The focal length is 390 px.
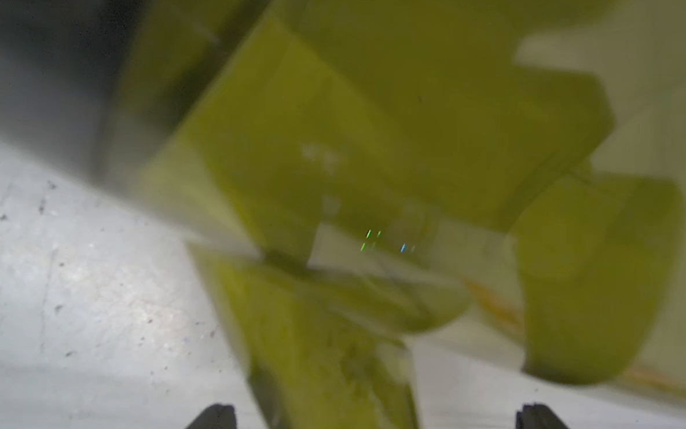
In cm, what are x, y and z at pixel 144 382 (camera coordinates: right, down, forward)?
(-5.6, 4.5, 11.8)

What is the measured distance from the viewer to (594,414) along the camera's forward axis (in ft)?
0.48

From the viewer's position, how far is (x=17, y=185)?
102 millimetres

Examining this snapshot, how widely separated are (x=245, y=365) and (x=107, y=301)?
40 millimetres

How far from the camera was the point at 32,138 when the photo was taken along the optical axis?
0.10 m

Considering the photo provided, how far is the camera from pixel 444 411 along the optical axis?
136 millimetres

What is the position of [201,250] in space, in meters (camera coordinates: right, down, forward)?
(-0.038, 0.009, 0.111)

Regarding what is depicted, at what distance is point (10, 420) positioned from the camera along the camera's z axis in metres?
0.12

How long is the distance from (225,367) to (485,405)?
9.0cm

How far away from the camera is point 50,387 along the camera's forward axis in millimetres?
115

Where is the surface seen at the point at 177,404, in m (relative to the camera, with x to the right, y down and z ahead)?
(-0.048, 0.052, 0.121)

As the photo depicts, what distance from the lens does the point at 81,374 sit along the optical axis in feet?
0.38

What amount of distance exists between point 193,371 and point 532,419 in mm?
93

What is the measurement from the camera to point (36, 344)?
112 millimetres

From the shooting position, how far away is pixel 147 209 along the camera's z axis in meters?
0.11
